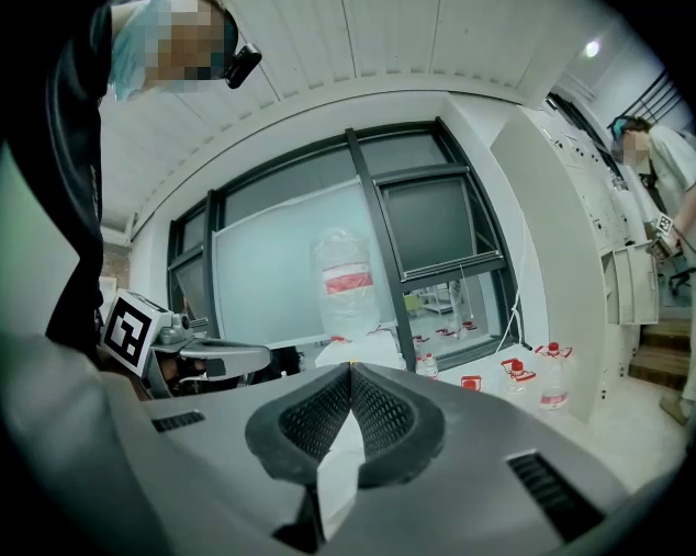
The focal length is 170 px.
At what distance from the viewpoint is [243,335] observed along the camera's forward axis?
1.422 meters

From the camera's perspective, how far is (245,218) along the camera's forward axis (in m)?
1.544

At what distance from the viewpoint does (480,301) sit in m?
1.445

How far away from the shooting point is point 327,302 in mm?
648

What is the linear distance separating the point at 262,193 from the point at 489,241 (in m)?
2.310

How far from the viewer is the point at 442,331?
4.997 feet

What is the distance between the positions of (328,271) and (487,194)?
57.33 inches

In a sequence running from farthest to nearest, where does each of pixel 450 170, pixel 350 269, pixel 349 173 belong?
pixel 349 173 > pixel 450 170 > pixel 350 269

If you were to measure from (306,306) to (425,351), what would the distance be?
1.243 meters

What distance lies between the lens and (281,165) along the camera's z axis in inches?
63.39

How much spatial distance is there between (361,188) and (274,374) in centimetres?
170.4

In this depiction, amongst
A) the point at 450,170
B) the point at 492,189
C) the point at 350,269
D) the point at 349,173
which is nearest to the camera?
the point at 350,269

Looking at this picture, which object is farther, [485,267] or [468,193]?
[468,193]

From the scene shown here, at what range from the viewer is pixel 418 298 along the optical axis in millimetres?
1425

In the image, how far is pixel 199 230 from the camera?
5.953 feet

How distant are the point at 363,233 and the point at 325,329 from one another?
87.0 centimetres

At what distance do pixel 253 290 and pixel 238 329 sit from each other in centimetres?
44.1

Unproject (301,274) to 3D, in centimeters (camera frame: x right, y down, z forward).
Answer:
(-39.4, -2.8, 136.3)

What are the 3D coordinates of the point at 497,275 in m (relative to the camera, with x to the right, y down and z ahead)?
(1.280, -0.021, 1.122)

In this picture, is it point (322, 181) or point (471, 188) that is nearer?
point (471, 188)

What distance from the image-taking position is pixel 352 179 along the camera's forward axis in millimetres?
1356

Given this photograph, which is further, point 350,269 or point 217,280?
point 217,280

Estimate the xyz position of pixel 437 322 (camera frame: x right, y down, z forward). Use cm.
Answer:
(91.0, 45.8, 152.6)
